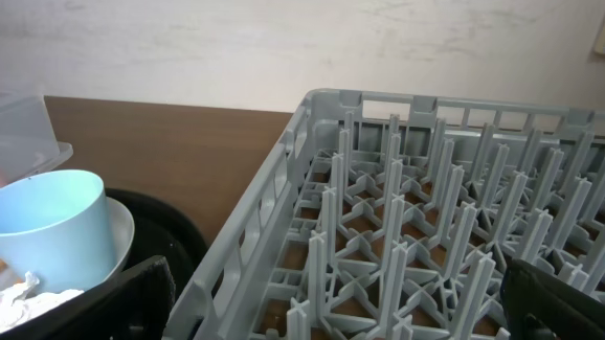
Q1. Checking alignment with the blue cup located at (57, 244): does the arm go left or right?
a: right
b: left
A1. b

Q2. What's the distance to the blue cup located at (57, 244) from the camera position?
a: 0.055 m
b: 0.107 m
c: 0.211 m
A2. c

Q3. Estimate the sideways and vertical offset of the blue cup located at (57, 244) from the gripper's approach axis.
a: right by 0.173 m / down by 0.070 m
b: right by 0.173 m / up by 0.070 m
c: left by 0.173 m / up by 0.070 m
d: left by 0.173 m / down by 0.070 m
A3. d

